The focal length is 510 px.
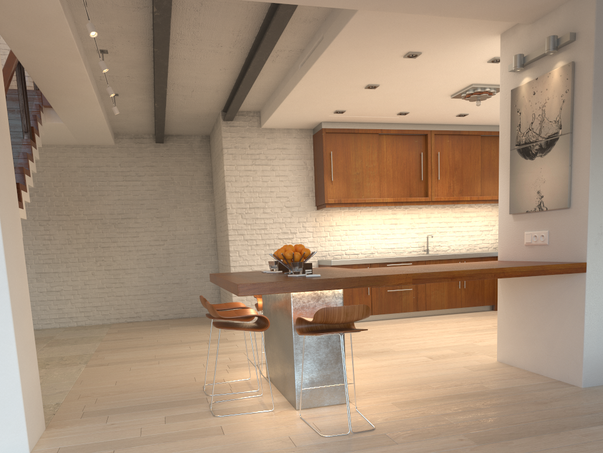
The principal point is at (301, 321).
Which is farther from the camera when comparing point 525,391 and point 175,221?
point 175,221

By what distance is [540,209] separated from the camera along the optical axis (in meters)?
4.01

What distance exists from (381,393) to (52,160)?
6838mm

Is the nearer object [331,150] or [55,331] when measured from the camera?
[331,150]

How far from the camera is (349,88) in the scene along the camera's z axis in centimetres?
562

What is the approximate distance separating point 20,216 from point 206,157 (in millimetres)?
4157

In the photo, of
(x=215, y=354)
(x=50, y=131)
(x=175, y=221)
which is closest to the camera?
(x=215, y=354)

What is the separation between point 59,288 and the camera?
8276 millimetres

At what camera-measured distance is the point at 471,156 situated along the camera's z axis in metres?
7.76

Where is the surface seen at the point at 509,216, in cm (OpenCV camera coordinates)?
(178, -91, 441)

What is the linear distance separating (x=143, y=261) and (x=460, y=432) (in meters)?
6.81

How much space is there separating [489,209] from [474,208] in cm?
28

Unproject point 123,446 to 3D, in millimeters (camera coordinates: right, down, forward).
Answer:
(-1049, 732, 3024)

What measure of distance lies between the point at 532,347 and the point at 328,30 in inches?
126

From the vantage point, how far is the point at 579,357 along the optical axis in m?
3.79

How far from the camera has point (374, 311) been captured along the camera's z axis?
24.5ft

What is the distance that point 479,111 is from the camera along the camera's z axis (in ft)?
22.6

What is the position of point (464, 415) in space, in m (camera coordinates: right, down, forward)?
(1.05, 0.60, 3.30)

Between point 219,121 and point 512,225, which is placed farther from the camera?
point 219,121

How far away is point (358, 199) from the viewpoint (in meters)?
7.34

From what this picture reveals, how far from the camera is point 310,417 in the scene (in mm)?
3387

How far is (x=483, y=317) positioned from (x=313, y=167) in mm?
3298

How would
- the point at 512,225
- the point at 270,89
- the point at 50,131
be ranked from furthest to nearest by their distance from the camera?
the point at 50,131 → the point at 270,89 → the point at 512,225
